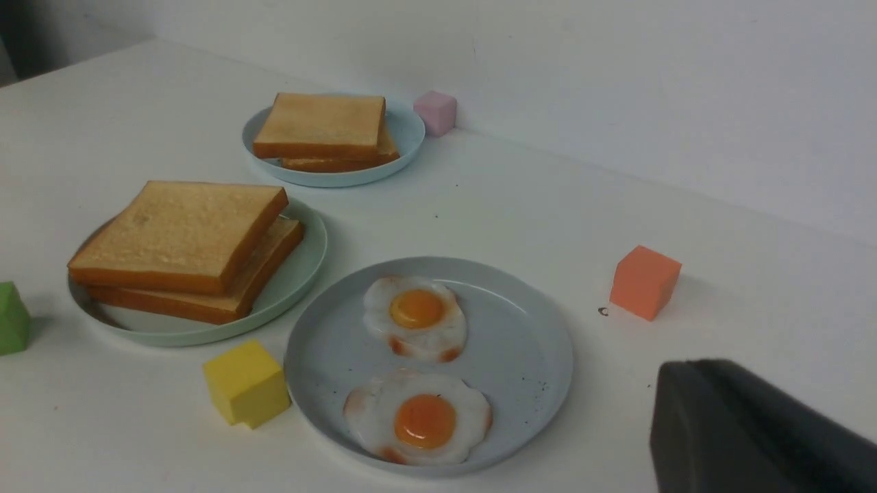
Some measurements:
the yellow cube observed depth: 35.8 centimeters.
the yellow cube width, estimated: 4.9 centimeters.
